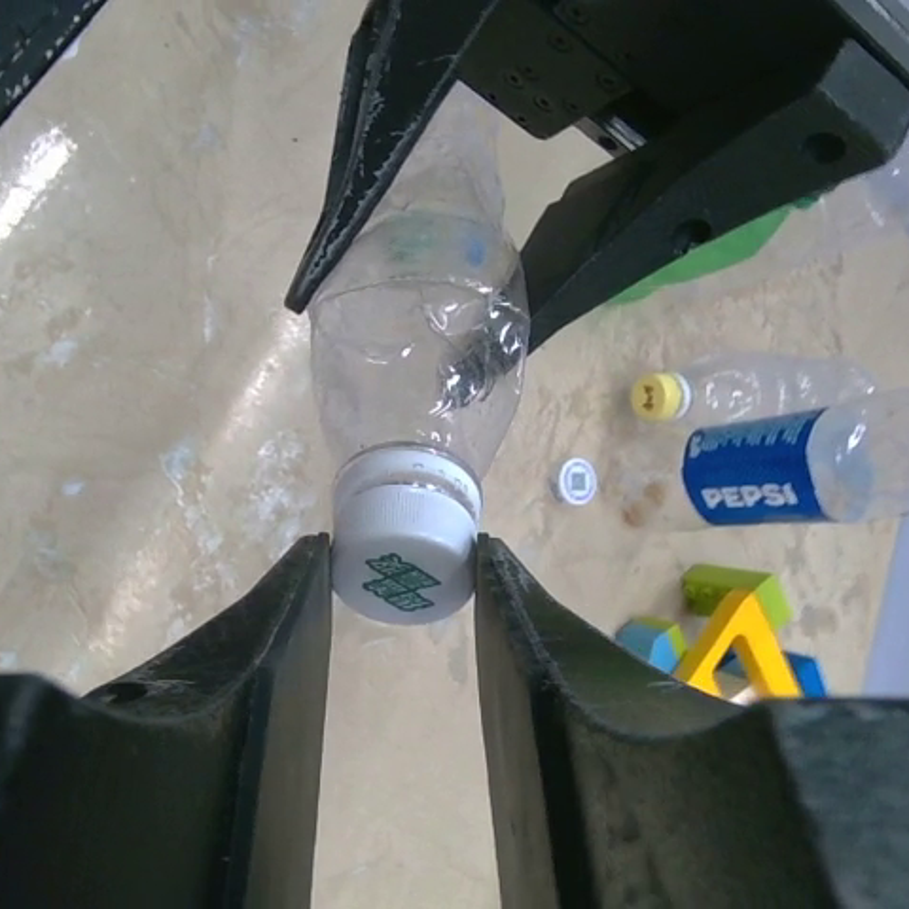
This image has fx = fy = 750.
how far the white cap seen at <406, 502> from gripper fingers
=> 0.5 in
